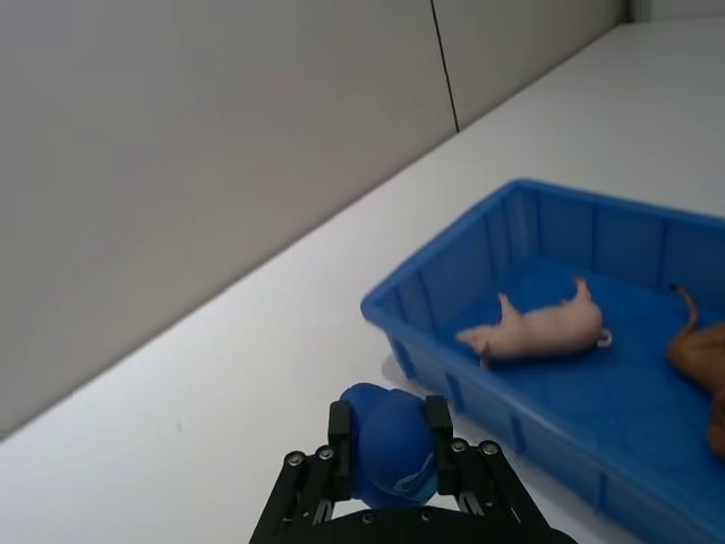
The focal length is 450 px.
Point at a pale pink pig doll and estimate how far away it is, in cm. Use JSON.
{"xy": [564, 329], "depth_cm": 28.2}
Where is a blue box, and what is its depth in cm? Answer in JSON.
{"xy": [610, 418], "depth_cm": 25.3}
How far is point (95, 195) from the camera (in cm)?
40.1
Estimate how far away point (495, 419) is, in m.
0.253
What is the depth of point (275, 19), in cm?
44.6
